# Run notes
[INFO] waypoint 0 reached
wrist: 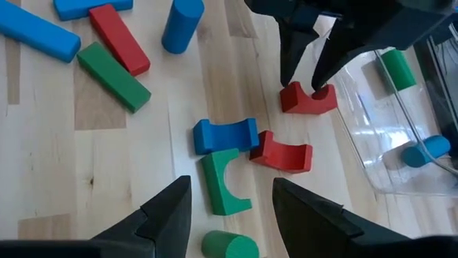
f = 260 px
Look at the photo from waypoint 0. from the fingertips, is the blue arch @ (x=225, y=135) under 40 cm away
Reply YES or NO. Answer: YES
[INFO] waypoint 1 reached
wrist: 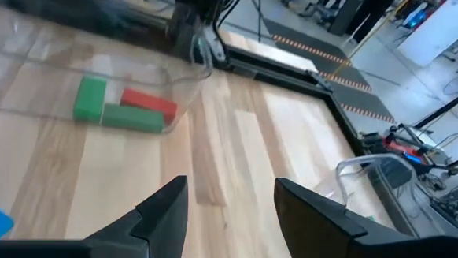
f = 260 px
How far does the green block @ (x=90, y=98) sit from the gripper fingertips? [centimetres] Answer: 27.0 cm
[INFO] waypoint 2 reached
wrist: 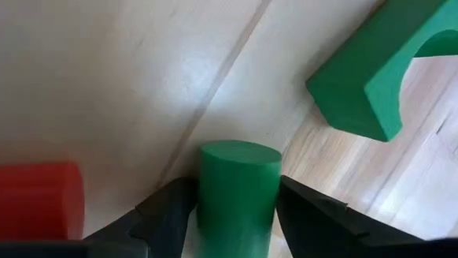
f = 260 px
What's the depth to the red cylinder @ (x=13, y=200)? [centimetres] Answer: 6.4 cm
